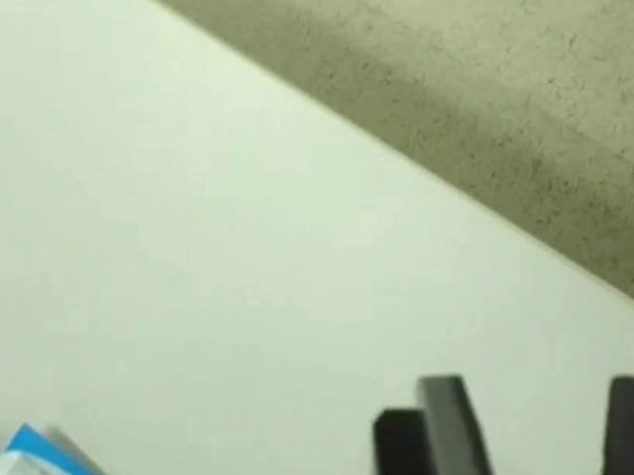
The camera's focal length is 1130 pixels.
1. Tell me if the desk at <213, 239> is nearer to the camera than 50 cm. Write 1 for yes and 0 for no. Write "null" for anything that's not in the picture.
0
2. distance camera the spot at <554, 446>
Approx. 61.3 cm.
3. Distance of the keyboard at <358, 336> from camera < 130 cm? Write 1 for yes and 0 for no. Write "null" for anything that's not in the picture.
null
